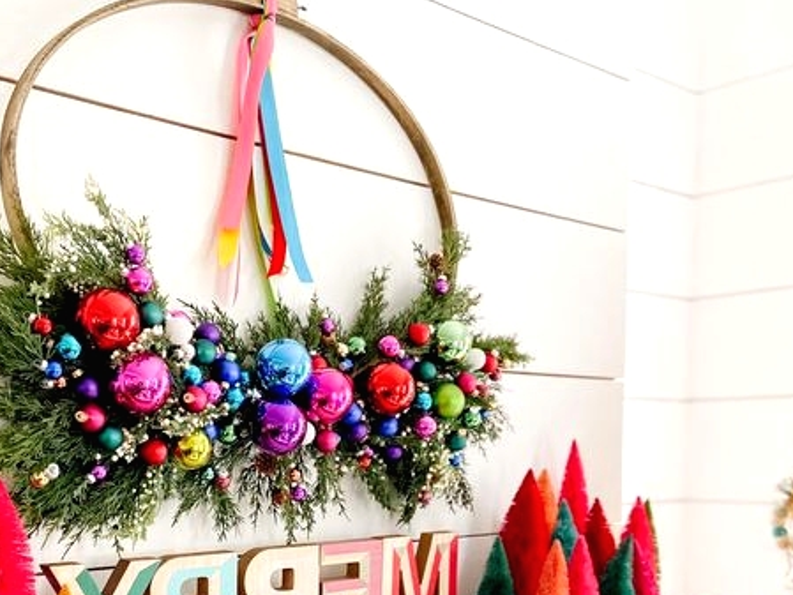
Query: How far into the scene is the hanging ribbon streamer, counting from the camera? Use a full sentence.
Result: The distance between the camera and the hanging ribbon streamer comes out to 181 cm.
Query: How far is the cluster of ornaments from where the picture was taken? Use a full sentence.
Result: The camera is separated from the cluster of ornaments by 174 cm.
Query: Find the depth of the wooden embroidery hoop wreath. Use a full sentence.
Result: The picture puts the wooden embroidery hoop wreath at a depth of 176 cm.
